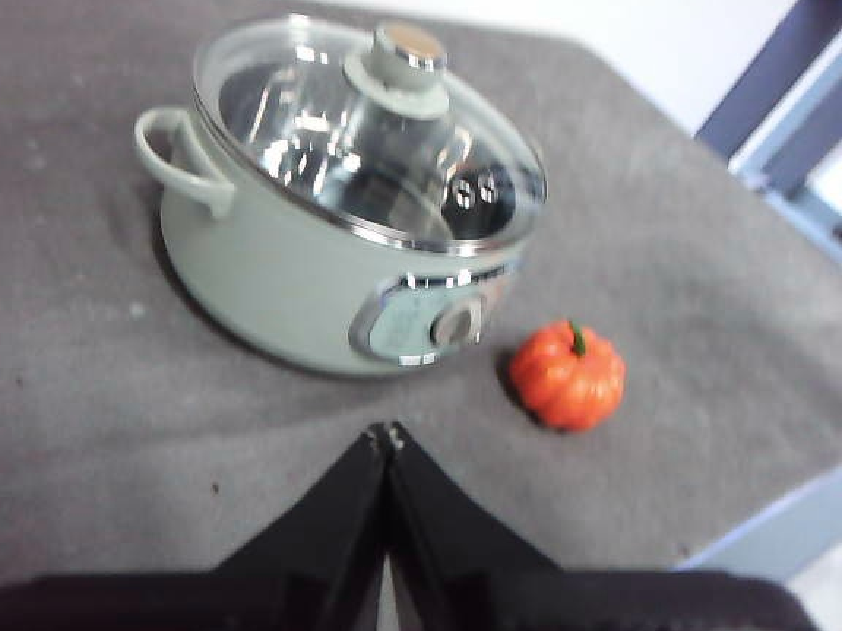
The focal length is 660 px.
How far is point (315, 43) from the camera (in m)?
0.475
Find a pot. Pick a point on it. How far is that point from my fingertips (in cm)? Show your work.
Where the fingertips would meet: pixel (384, 444), depth ~ 13.3 cm
Pot: pixel (301, 251), depth ~ 35.9 cm
Forward = object depth - fingertip depth = 35.9 - 13.3 = 22.6 cm
Right of the fingertips ~ -4.5 cm
Down from the fingertips ~ -5.9 cm
Total distance = sqrt(forward**2 + right**2 + down**2) = sqrt(22.6**2 + (-4.5)**2 + (-5.9)**2) = 23.8 cm
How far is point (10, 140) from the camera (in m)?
0.493
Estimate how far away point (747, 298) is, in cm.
74.1
